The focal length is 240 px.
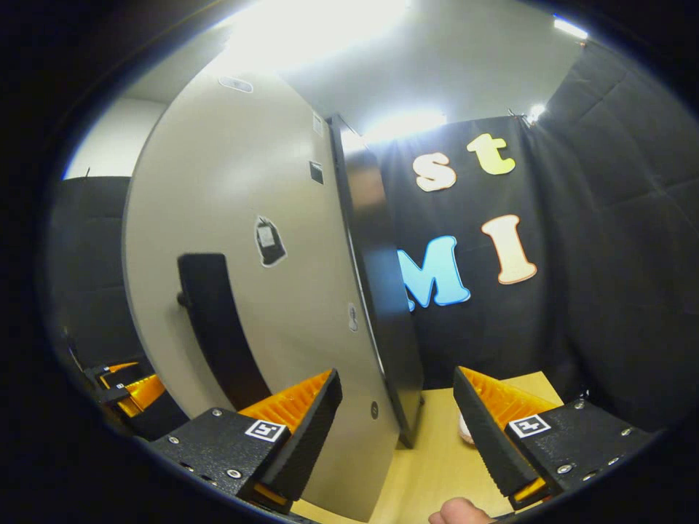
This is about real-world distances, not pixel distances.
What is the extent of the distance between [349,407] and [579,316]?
0.805 meters

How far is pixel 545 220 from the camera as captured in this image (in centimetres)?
64.6

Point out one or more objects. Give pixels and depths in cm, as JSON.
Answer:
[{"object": "cabinet door", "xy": [247, 240], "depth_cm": 20.2}]

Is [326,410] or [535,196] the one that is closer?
[326,410]

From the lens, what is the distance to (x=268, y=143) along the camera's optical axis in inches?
9.54

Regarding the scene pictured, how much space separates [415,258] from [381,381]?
616mm

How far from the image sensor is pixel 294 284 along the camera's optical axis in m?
0.252

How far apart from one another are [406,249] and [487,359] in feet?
1.935

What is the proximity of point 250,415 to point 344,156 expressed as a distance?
452 millimetres

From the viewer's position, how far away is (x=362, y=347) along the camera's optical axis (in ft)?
1.161

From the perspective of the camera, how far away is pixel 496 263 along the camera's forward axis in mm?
738

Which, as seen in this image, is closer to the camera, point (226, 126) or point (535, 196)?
point (226, 126)

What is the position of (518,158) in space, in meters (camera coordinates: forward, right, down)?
(0.732, 0.719, -0.543)

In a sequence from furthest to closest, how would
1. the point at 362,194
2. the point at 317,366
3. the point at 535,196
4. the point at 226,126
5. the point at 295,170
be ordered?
the point at 535,196
the point at 362,194
the point at 295,170
the point at 317,366
the point at 226,126

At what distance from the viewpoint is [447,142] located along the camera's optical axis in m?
0.919

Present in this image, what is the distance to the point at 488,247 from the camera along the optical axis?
766mm

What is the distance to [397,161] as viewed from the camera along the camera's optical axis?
102.0 cm

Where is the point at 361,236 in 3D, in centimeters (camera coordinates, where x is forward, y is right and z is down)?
(40.7, 2.0, -5.2)
